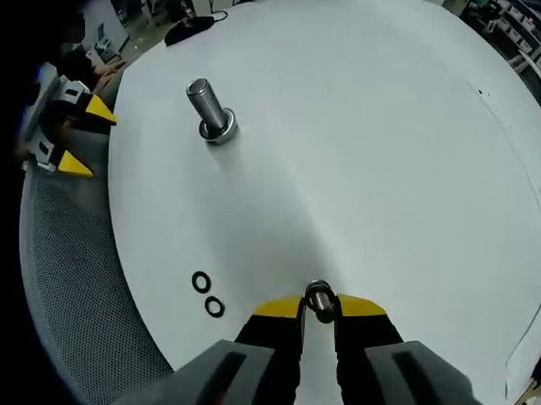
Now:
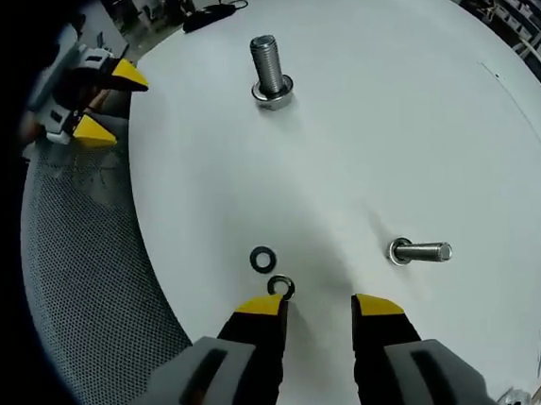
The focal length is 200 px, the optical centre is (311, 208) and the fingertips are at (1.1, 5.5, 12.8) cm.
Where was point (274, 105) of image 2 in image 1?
[218, 140]
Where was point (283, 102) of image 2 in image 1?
[227, 137]
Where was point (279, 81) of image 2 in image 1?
[222, 117]
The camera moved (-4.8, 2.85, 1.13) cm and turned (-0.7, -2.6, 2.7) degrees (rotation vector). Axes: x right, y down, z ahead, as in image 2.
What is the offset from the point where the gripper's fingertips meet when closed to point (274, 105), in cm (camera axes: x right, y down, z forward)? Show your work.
Match in image 1: (218, 140)
Lens distortion: too large to triangulate
Estimated depth ≈ 15.5 cm
Right of the camera ≈ -3.2 cm
Down from the camera ≈ -9.0 cm
Offset = (right, down, depth) - fingertips = (-3.2, -9.0, 15.5) - (1.1, 5.5, 12.8) = (-4.3, -14.5, 2.7) cm
Would closing now pinch that exact spot? no
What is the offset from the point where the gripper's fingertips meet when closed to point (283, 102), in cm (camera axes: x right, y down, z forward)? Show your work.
Match in image 1: (227, 137)
Lens distortion: too large to triangulate
Estimated depth ≈ 15.5 cm
Right of the camera ≈ -2.4 cm
Down from the camera ≈ -9.3 cm
Offset = (right, down, depth) - fingertips = (-2.4, -9.3, 15.5) - (1.1, 5.5, 12.8) = (-3.5, -14.8, 2.7) cm
Would closing now pinch that exact spot? no
